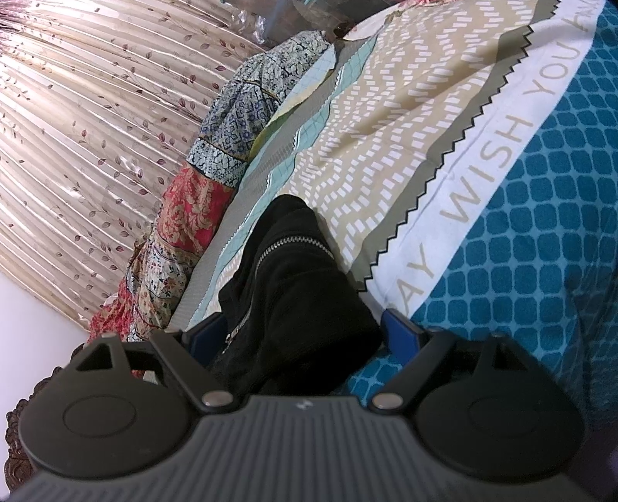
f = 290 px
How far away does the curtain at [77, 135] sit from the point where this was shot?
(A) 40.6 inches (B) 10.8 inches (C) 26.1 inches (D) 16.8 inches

(A) 40.6 inches

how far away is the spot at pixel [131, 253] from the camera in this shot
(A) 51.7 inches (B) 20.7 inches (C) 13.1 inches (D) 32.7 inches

(A) 51.7 inches

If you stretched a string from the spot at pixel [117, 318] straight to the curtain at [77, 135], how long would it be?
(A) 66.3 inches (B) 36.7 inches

(B) 36.7 inches

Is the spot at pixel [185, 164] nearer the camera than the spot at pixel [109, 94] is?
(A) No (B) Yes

(B) Yes

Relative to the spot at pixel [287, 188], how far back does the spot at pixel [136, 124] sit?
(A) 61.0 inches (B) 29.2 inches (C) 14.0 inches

(B) 29.2 inches

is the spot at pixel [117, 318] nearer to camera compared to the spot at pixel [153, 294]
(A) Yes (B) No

(B) No

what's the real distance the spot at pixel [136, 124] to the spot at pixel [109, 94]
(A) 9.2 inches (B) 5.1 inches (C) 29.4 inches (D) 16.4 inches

(A) 9.2 inches

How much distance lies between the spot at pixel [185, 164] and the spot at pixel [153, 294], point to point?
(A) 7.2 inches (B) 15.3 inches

(B) 15.3 inches

